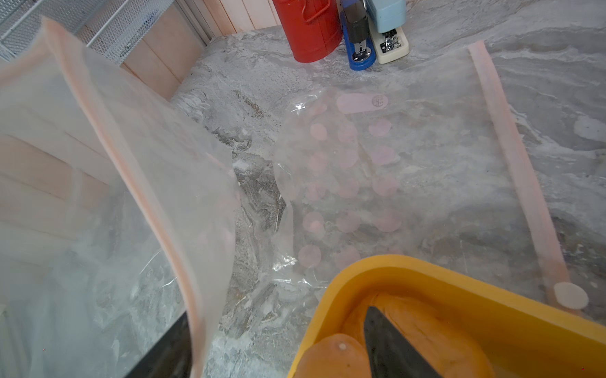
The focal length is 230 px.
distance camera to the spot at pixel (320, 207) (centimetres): 28
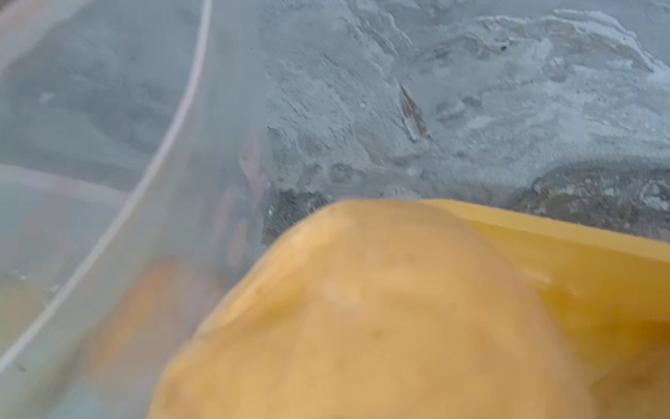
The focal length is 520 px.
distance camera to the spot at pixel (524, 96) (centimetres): 34
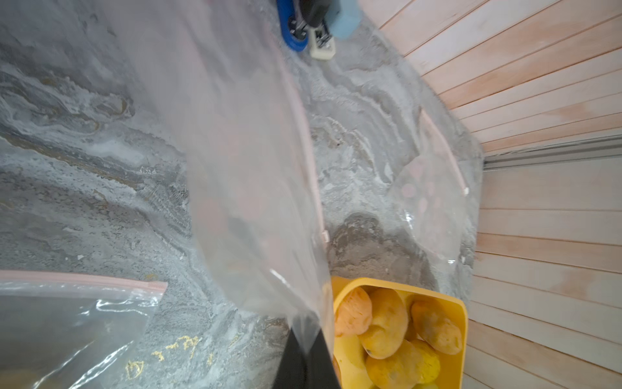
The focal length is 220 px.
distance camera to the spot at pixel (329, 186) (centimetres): 31
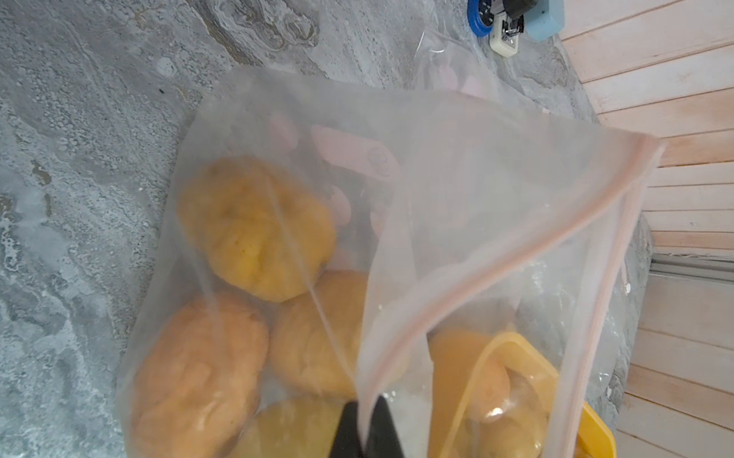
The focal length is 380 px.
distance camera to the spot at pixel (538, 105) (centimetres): 46
